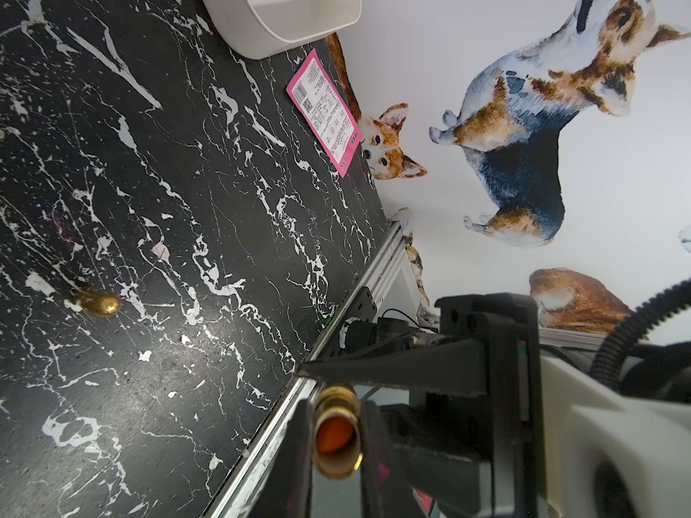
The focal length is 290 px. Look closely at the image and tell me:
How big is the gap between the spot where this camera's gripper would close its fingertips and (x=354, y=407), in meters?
0.006

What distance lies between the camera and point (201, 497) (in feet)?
1.10

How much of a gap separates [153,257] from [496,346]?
31.1 cm

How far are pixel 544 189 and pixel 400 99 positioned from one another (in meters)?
0.30

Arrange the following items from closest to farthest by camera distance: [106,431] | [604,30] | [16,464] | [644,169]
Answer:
[16,464] < [106,431] < [604,30] < [644,169]

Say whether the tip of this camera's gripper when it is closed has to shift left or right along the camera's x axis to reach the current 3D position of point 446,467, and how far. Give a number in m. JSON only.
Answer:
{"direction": "right", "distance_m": 0.041}

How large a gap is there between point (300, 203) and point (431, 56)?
0.32 m

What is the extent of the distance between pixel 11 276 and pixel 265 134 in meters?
0.29

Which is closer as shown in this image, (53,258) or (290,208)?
(53,258)

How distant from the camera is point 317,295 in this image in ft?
1.60

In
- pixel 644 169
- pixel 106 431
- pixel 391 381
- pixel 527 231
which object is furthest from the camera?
pixel 527 231

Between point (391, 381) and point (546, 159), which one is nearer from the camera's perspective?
point (391, 381)

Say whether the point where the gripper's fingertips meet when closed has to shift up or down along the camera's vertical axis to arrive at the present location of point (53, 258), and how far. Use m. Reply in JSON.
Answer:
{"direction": "up", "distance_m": 0.049}

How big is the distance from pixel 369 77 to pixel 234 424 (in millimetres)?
583

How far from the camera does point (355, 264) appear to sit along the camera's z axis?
0.57 metres

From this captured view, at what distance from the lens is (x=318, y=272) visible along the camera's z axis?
0.49 metres

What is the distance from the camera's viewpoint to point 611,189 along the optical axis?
469 mm

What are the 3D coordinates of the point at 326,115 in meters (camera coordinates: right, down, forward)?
(-0.034, -0.232, 0.495)

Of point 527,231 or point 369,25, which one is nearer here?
point 369,25

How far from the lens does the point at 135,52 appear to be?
0.28m

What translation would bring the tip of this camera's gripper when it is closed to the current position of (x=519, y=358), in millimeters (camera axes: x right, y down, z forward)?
(75, -9, 29)

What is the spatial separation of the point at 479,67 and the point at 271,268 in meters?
0.44

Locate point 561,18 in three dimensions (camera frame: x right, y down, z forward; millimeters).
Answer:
(291, -304, 387)

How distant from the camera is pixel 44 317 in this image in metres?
0.23

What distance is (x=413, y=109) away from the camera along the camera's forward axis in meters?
0.55

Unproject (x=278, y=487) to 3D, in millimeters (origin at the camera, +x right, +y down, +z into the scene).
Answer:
(-14, 45, 61)

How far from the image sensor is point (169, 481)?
0.31 metres
